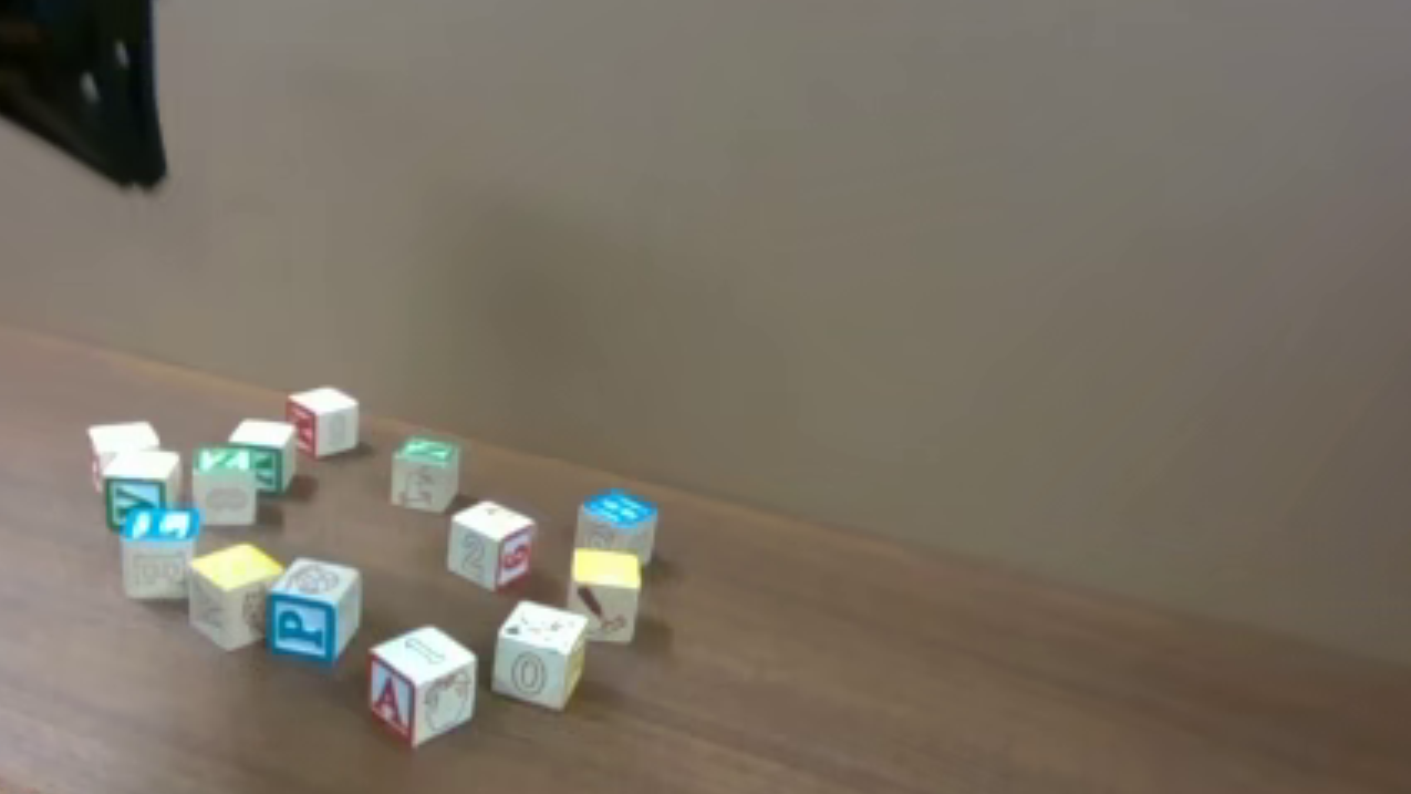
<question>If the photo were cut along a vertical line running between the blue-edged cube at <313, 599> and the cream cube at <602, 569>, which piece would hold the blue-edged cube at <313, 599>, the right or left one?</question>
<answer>left</answer>
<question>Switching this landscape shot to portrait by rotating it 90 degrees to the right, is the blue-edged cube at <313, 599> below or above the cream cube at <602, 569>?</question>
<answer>above</answer>
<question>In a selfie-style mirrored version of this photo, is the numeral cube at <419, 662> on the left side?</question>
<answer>no</answer>
